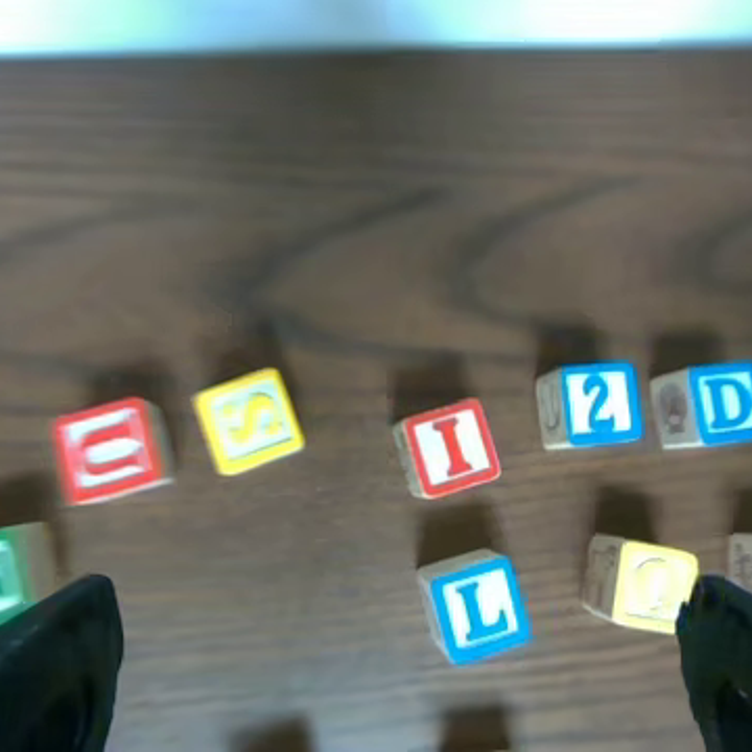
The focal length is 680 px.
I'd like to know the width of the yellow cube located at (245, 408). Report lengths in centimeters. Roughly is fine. Somewhere near 3 cm.
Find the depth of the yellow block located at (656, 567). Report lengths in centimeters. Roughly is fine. I'd estimate 25 cm.
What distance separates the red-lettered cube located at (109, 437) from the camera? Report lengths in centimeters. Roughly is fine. It's about 23 cm away.
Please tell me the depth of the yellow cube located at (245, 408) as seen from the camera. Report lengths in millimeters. Looks like 235 mm.
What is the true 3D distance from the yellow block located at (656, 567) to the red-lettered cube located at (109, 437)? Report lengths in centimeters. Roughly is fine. approx 20 cm
